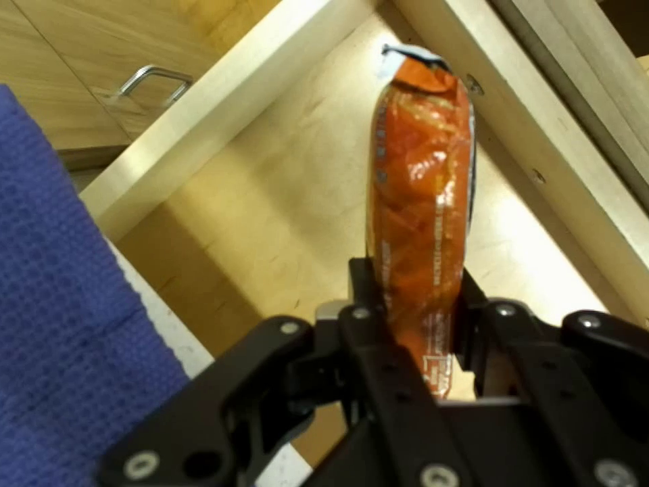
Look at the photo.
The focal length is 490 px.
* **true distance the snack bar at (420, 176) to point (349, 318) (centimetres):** 4
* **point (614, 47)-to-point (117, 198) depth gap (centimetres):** 5
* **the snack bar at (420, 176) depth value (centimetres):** 13
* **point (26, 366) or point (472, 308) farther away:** point (26, 366)
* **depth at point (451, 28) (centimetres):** 20
